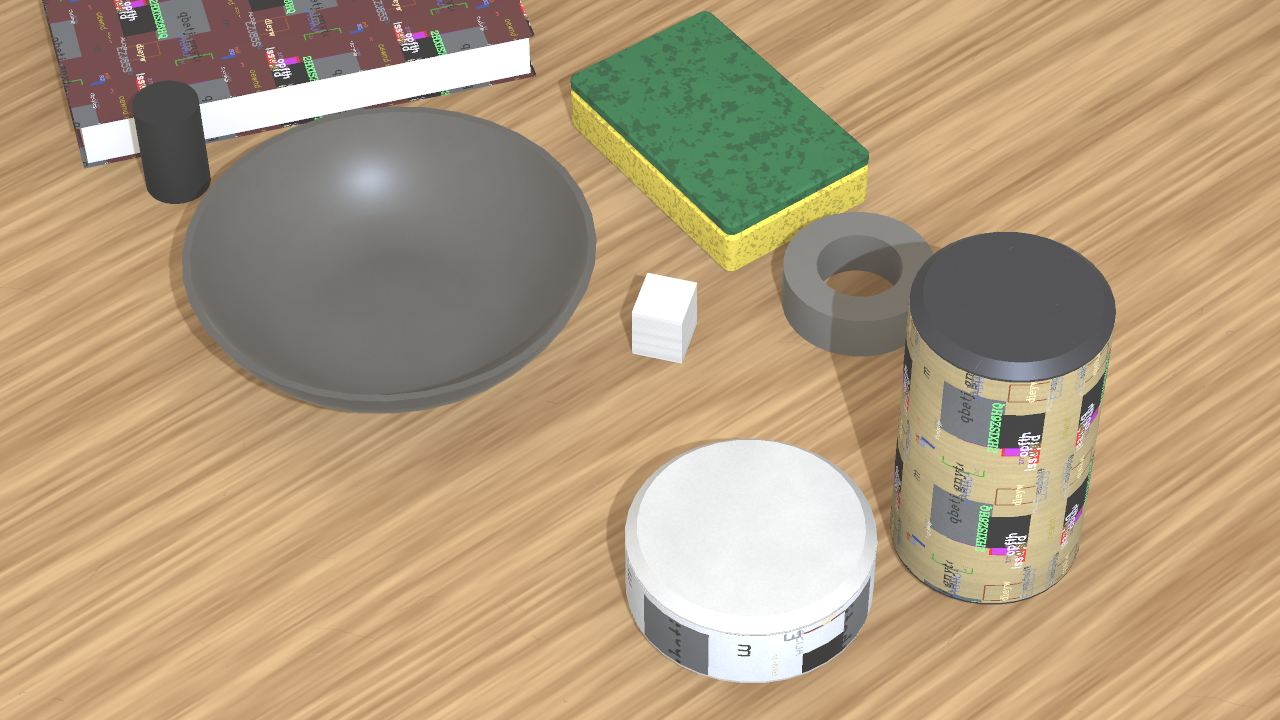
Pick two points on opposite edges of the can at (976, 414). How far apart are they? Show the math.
True size ~ 6.5 cm
Endpoints: (900, 404), (1097, 432)
Size in the image = sqrt((1097 - 900)**2 + (432 - 404)**2) = 199 px
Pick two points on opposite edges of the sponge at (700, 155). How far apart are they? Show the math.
True size ~ 7.3 cm
Endpoints: (655, 203), (779, 73)
Size in the image = sqrt((779 - 655)**2 + (203 - 73)**2) = 180 px
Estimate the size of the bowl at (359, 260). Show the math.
True size ~ 14.9 cm
Endpoints: (182, 260), (594, 260)
Size in the image = 594 - 182 = 412 px
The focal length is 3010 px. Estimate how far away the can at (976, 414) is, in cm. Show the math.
Depth = focal length * true size / size in the image = 3010 * 6.5 / 199 = 98.3 cm
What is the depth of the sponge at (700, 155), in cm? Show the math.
Depth = focal length * true size / size in the image = 3010 * 7.3 / 180 = 122.1 cm
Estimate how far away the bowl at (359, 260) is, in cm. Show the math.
Depth = focal length * true size / size in the image = 3010 * 14.9 / 412 = 108.9 cm
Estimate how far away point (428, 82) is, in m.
1.204
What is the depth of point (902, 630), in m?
1.025
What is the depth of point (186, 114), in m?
1.141
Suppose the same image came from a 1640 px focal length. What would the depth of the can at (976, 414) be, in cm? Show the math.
Depth = focal length * true size / size in the image = 1640 * 6.5 / 199 = 53.6 cm
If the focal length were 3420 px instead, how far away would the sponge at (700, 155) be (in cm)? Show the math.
Depth = focal length * true size / size in the image = 3420 * 7.3 / 180 = 138.7 cm
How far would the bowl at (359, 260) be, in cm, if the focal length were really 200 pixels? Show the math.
Depth = focal length * true size / size in the image = 200 * 14.9 / 412 = 7.2 cm
